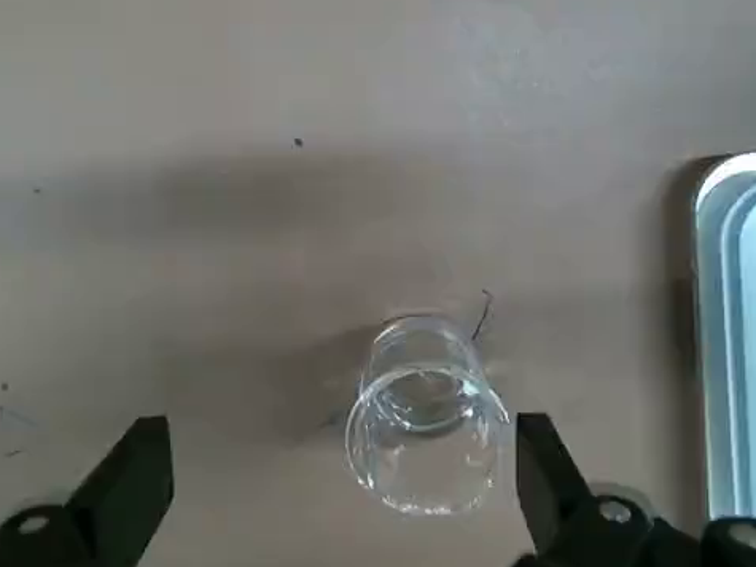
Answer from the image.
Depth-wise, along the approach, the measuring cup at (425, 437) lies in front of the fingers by 0.09 meters.
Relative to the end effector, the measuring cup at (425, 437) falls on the right.
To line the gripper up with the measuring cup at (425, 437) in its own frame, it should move 0.03 meters to the right and 0.05 meters down.
